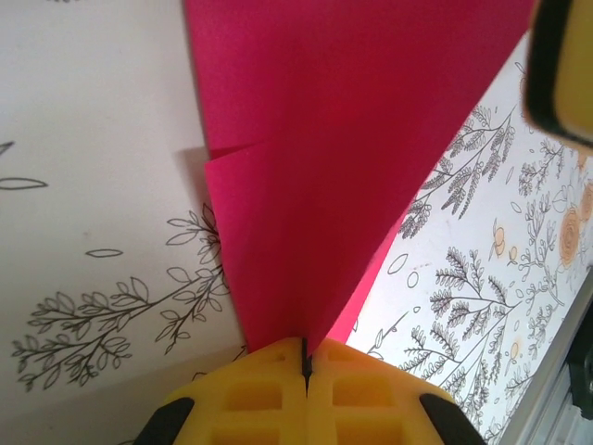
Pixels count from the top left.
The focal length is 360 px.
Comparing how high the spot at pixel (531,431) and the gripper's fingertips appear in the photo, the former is lower.
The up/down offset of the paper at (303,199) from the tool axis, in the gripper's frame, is 4 cm up.
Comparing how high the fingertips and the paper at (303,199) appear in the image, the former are lower.
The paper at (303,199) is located 4 cm from the end effector's fingertips.
